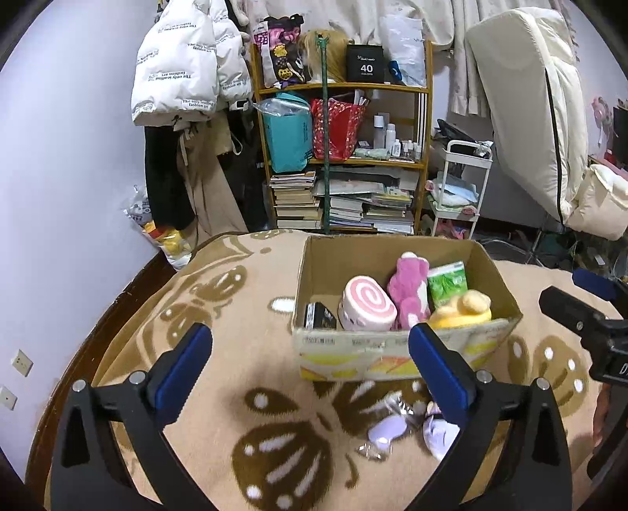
(1) Checking: how far is point (240, 227) from my camera right now? Tell me briefly.
Solution: Its depth is about 42.6 inches.
(2) Checking: how far is point (158, 382) from my camera right now? Tell me briefly.
Solution: Its depth is about 2.4 inches.
(3) Checking: how far is point (236, 96) from my camera right now? Tell me briefly.
Solution: Its depth is about 28.0 inches.
(4) Checking: how far is point (112, 313) from my camera right now? Tell me briefly.
Solution: Its depth is about 31.7 inches.
(5) Checking: how far is point (490, 226) from my camera right now? Tell me briefly.
Solution: Its depth is about 46.4 inches.
